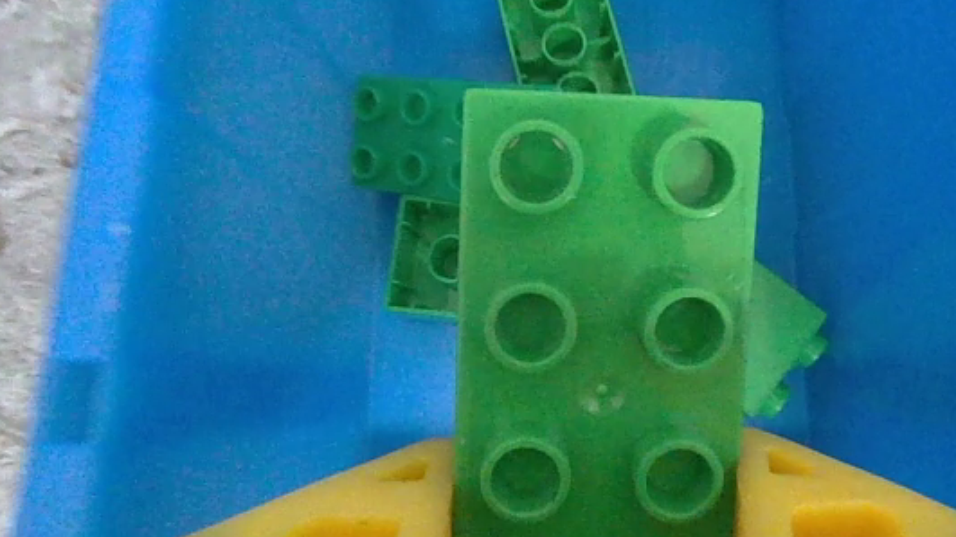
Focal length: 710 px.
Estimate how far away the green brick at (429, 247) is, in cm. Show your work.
Actual size ≈ 3.1 cm
Endpoints: (420, 314), (436, 201)
Size in the image = √((436 − 420)² + (314 − 201)²) = 114 px
Depth = focal length × actual size ÷ size in the image = 710 × 3.1 ÷ 114 = 19.3 cm
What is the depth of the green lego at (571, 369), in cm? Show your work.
Actual size ≈ 3.0 cm
Endpoints: (458, 365), (742, 377)
Size in the image = √((742 − 458)² + (377 − 365)²) = 284 px
Depth = focal length × actual size ÷ size in the image = 710 × 3.0 ÷ 284 = 7.5 cm
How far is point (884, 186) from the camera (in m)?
0.149
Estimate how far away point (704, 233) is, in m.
0.073
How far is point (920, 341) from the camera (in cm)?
13.2
